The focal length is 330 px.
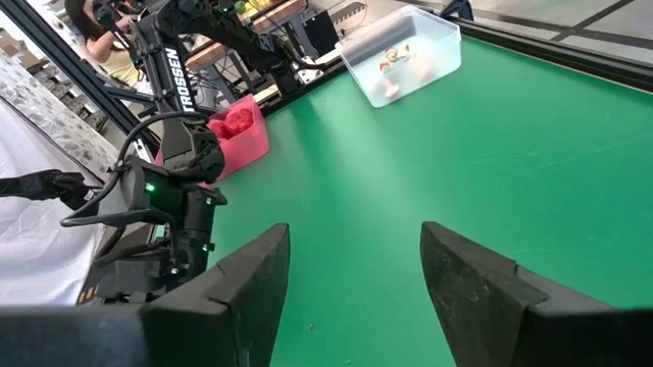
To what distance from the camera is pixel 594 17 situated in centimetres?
219.1

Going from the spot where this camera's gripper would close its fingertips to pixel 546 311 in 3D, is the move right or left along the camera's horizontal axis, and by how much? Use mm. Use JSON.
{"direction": "right", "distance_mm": 27}

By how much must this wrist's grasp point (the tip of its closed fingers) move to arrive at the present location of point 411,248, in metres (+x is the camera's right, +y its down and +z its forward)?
(0.084, 0.054, 0.257)

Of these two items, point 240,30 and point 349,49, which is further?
point 349,49

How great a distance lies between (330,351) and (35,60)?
191.98 inches

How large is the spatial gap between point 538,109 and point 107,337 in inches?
20.09

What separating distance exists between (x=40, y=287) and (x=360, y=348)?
291.9cm

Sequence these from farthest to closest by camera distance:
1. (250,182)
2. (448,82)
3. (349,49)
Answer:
(349,49)
(250,182)
(448,82)

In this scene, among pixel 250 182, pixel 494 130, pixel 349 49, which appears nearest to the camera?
pixel 494 130

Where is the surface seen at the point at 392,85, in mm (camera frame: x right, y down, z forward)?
(117, -172, 588)

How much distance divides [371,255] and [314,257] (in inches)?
3.01

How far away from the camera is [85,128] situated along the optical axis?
326.6 cm

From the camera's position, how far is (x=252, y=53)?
2.258 feet

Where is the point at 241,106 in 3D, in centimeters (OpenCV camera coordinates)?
(-19.4, -17.4, 76.5)

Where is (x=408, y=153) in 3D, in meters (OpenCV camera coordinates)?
(0.120, -0.042, 0.485)

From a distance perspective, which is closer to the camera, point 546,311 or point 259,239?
point 546,311

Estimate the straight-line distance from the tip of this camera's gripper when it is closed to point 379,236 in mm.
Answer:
298

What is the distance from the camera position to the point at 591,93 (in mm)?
413

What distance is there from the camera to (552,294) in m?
0.063

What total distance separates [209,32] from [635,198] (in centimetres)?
60.2

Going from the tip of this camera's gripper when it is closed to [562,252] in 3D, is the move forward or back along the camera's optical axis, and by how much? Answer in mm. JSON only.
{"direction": "forward", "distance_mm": 185}

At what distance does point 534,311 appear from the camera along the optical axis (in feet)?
0.189

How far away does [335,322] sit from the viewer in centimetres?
34.3

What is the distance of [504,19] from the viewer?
2.757 m

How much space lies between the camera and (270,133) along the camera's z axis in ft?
2.433

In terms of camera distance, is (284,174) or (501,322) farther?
(284,174)

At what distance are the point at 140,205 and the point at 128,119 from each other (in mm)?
568
